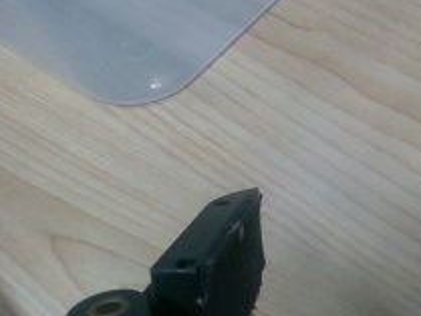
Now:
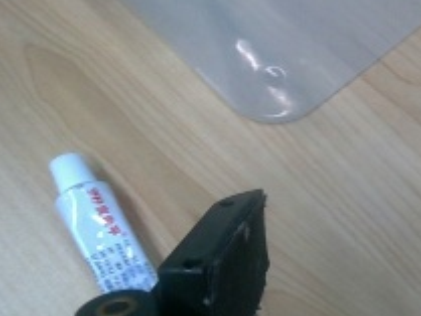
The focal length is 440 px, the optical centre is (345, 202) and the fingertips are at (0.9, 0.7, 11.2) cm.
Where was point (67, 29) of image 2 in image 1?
out of view
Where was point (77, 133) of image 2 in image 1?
out of view
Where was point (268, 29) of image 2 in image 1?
[127, 1]
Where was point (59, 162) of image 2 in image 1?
out of view
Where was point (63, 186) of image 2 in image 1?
out of view
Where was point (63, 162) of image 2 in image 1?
out of view
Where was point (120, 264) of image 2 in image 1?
out of view
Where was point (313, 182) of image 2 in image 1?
[205, 162]
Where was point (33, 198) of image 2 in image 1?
out of view
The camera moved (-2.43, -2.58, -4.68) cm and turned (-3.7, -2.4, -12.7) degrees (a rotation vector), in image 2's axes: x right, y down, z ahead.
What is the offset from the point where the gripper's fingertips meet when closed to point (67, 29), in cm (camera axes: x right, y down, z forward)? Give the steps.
Match in image 1: out of view, so can't triangulate
Depth ≈ 22.3 cm
Right of the camera ≈ -14.3 cm
Down from the camera ≈ -8.9 cm
From the fingertips = (right, down, depth) - fingertips = (-14.3, -8.9, 22.3) - (0.9, 0.7, 11.2) = (-15.2, -9.6, 11.1) cm
Is that point where the fingertips would close? no
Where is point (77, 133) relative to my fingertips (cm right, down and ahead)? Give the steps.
Match in image 1: out of view, so can't triangulate
Depth ≈ 20.4 cm
Right of the camera ≈ -12.6 cm
Down from the camera ≈ -3.2 cm
From the fingertips = (right, down, depth) - fingertips = (-12.6, -3.2, 20.4) - (0.9, 0.7, 11.2) = (-13.5, -3.9, 9.2) cm
Is that point where the fingertips would close? no
